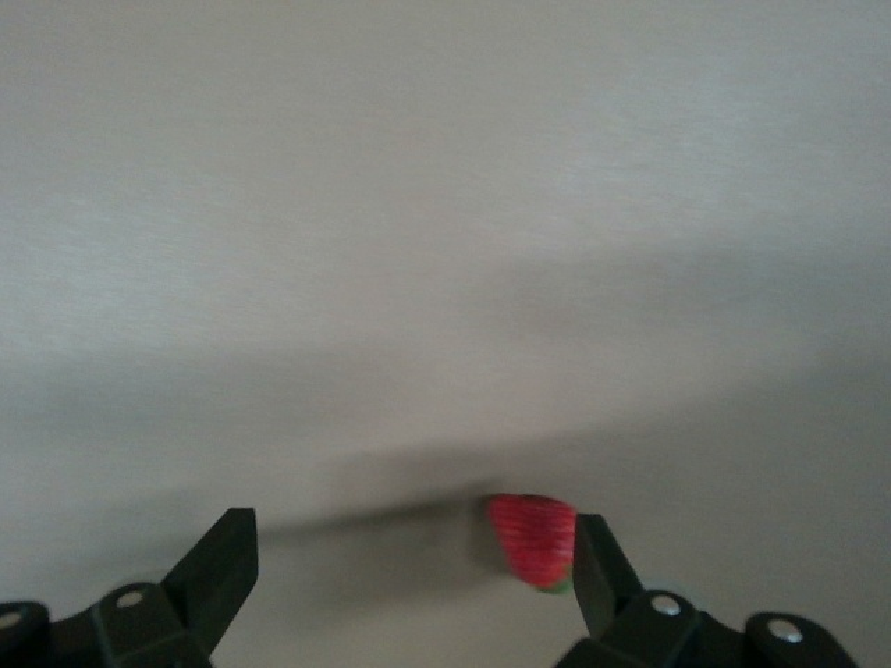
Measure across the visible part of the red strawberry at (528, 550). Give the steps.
Actual span: about 2.9 cm
Endpoints: (527, 582), (532, 496)
Span in pixels = sqrt((532 - 527)^2 + (582 - 496)^2) = 86 px
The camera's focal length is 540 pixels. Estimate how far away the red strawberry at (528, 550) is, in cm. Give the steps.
Distance = focal length * actual span / span in pixels = 540 * 2.9 / 86 = 18.2 cm
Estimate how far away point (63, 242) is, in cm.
18.8
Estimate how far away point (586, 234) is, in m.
0.19
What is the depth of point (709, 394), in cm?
20.1
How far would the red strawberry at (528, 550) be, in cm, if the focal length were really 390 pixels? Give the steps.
Distance = focal length * actual span / span in pixels = 390 * 2.9 / 86 = 13.2 cm
